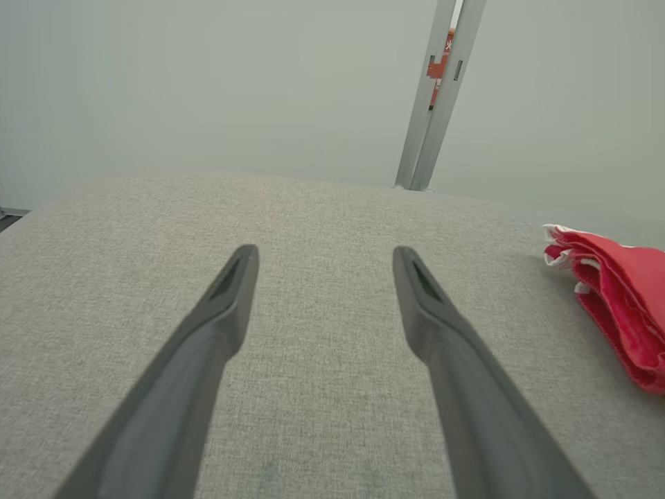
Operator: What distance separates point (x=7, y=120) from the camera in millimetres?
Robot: 661
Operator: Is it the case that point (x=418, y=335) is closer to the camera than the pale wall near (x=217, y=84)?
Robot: yes
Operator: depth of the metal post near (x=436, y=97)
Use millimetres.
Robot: 655
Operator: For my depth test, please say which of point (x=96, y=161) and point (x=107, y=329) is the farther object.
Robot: point (x=96, y=161)
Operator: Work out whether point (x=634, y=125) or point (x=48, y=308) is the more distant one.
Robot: point (x=634, y=125)
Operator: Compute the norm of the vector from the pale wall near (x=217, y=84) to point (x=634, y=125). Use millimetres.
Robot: 837
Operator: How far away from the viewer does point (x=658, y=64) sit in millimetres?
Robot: 611
